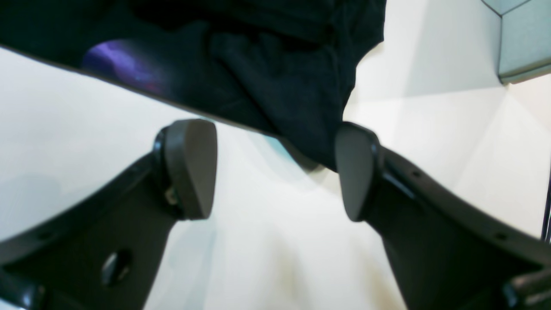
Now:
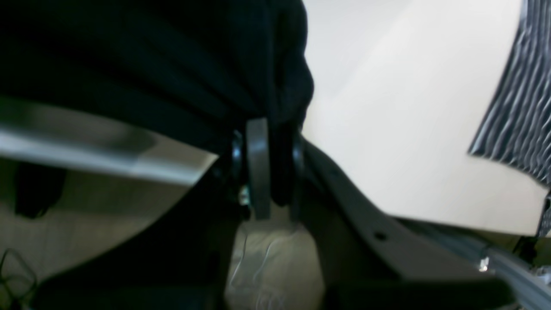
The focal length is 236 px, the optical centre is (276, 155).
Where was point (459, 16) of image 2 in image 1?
[495, 189]
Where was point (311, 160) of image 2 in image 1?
on the gripper
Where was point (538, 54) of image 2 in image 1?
out of view
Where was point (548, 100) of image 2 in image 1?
out of view
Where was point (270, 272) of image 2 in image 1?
out of view
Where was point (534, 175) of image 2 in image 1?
out of view
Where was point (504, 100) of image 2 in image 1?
out of view
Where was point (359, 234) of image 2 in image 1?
on the gripper
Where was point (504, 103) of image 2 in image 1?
out of view
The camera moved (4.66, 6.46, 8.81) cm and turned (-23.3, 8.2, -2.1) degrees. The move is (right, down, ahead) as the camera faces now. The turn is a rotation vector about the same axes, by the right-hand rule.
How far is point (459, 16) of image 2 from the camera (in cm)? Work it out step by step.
Same point in image 1: (495, 189)
Lens distortion: small
Corrected for the turn = (495, 189) rotated by (23.3, -8.2, 2.1) degrees = (443, 100)
Parallax in y = 100 - 16 = 84 px
Pixels from centre = 100 - 155 = -55 px
Depth = (focal length × move down - pixels from centre × move ahead) / parallax = (236 × 6.46 - (-55) × 8.81) / 84 = (1524.56 - (-484.55)) / 84 = 2009.11 / 84 = 23.9 cm
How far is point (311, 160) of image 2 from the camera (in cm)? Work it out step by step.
Same point in image 1: it moves with the camera, so can't triangulate
Depth ≈ 8.9 cm
